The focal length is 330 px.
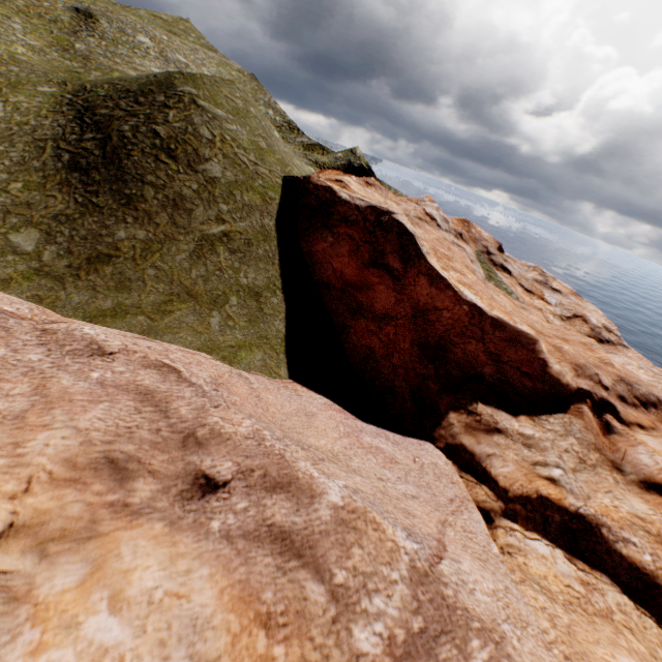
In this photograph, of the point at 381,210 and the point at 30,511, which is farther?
the point at 381,210

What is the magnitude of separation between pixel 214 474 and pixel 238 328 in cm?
939

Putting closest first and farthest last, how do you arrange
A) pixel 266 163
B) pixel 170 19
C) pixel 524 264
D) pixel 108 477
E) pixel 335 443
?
pixel 108 477
pixel 335 443
pixel 266 163
pixel 524 264
pixel 170 19

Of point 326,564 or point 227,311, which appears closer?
point 326,564

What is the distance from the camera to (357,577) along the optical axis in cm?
943

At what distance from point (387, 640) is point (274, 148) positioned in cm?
2897

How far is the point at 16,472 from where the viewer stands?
9.25m

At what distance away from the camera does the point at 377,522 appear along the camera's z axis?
35.1 feet

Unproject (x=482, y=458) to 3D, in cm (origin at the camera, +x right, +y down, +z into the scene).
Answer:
(848, 715, 1852)

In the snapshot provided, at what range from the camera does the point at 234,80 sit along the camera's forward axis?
2639 cm

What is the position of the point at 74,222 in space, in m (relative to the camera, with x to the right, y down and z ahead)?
(-13.50, -5.70, 17.45)

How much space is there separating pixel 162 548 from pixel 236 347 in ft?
34.1

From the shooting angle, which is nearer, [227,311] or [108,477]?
[108,477]

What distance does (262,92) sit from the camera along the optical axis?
5472 centimetres

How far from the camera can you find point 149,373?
13227 millimetres

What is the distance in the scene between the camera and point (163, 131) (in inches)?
833

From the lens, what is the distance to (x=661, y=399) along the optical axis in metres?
24.6

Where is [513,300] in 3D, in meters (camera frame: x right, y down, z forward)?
(17.52, -2.93, 31.77)

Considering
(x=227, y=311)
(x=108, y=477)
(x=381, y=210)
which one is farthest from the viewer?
(x=381, y=210)

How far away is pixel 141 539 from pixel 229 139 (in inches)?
938

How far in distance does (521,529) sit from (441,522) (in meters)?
6.49

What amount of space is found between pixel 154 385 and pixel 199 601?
7353mm

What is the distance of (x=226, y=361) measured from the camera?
17500mm
